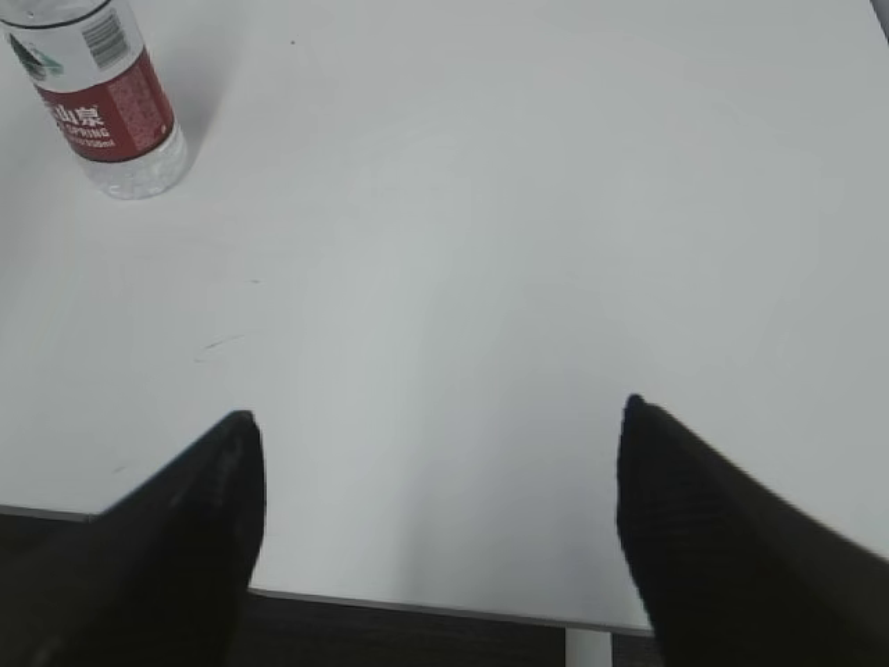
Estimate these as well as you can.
Prompt: how far is the bottle at [104, 96] away from the gripper tips
A. 206 mm B. 328 mm
Response: B

